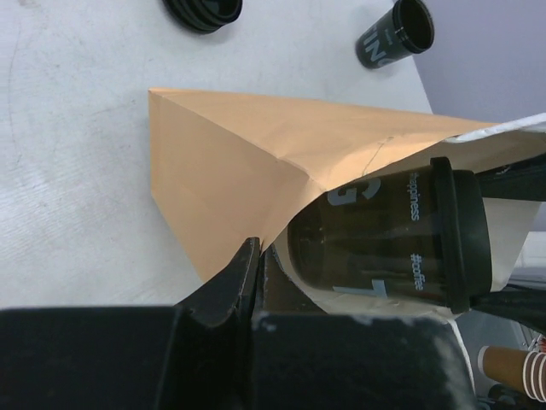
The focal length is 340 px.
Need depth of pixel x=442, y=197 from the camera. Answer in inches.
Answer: 6.6
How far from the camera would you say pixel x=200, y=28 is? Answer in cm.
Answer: 41.3
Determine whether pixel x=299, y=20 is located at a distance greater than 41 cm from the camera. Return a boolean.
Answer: true
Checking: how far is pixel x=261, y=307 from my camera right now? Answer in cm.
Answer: 7.7
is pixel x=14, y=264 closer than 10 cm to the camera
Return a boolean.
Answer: false
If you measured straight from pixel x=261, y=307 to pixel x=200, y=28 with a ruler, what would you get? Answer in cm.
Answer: 42.5
